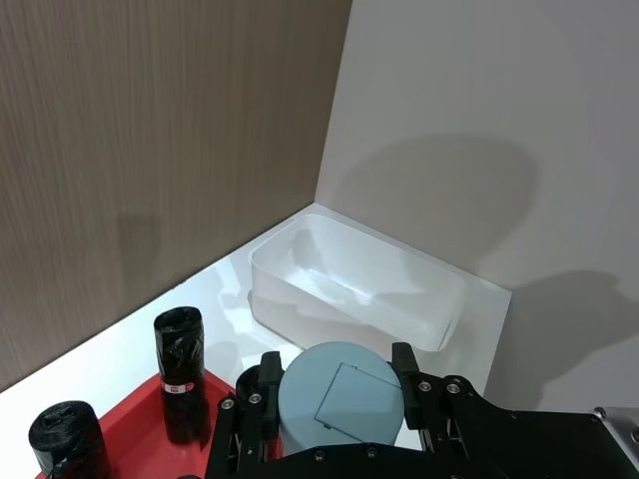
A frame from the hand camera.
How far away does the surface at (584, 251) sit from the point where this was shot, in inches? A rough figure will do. 28
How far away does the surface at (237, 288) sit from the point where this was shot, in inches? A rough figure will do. 27
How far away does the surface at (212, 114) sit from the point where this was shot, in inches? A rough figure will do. 22
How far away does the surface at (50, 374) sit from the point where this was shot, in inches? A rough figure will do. 19
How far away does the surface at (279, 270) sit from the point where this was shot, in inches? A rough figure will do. 27
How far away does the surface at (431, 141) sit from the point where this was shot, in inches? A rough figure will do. 30
